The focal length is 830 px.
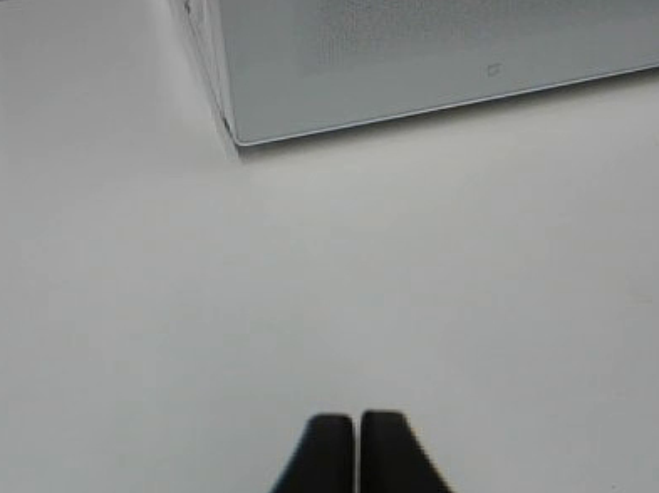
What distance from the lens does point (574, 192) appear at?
0.49 metres

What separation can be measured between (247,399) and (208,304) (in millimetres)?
65

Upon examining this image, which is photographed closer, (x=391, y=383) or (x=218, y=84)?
(x=391, y=383)

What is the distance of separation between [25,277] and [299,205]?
15.7 centimetres

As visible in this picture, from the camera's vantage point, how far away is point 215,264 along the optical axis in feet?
1.52

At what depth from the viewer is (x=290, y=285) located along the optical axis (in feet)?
1.48

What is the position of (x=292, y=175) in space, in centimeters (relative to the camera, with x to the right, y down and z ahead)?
(-2.3, -4.4, 50.7)

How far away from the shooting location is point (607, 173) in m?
0.51

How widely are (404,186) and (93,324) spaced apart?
0.20 meters

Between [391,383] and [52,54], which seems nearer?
[391,383]

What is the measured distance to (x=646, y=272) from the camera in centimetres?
45.0

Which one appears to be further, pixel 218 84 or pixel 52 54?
pixel 52 54

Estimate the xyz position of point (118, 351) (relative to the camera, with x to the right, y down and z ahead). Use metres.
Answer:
(-0.107, 0.053, 0.423)

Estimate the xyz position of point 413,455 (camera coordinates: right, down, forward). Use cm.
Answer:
(1.0, 2.5, 9.9)

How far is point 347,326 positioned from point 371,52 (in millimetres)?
166

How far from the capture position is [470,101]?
1.757ft

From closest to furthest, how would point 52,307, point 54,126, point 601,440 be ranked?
1. point 601,440
2. point 52,307
3. point 54,126

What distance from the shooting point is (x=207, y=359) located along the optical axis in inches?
16.48

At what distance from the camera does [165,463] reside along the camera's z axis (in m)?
0.38

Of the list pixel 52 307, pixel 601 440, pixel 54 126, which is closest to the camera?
pixel 601 440

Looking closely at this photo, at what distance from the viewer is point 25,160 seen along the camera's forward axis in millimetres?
526

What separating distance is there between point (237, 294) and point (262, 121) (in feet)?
0.38

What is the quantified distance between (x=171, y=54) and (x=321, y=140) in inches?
5.68
